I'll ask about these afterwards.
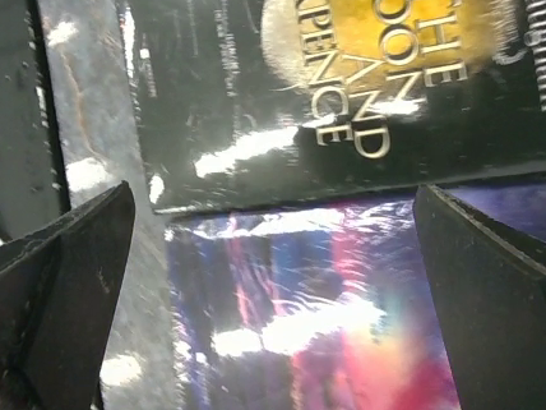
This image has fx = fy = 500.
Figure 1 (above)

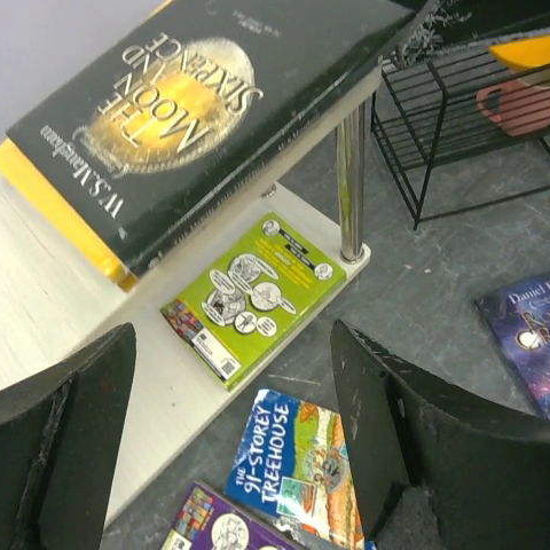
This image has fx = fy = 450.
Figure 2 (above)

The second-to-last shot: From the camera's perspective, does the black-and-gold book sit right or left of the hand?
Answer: right
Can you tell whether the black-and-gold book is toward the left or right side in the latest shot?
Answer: left
